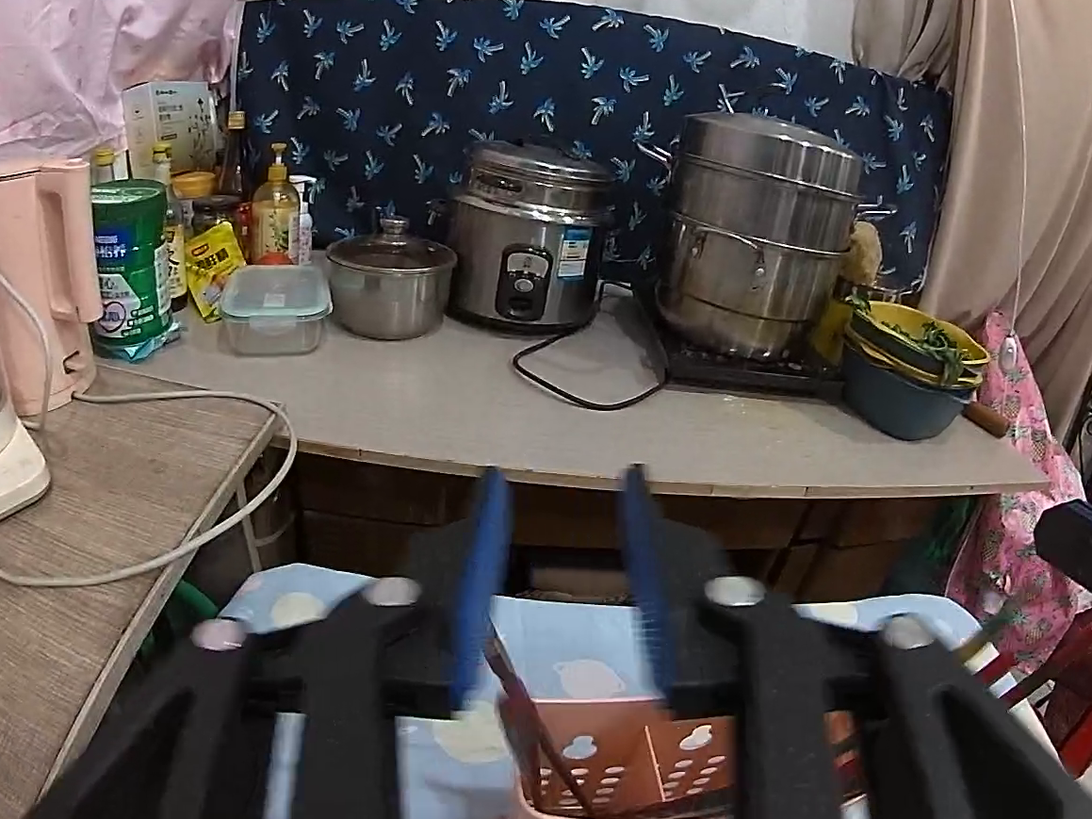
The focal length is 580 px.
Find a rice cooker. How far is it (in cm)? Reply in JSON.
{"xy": [531, 213], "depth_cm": 78.7}
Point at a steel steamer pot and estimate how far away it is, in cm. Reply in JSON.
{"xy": [761, 192], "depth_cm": 70.1}
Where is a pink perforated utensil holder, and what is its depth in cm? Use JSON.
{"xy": [631, 754], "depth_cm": 22.8}
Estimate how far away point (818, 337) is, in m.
0.889
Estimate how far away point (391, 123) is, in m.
1.014
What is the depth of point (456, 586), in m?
0.083
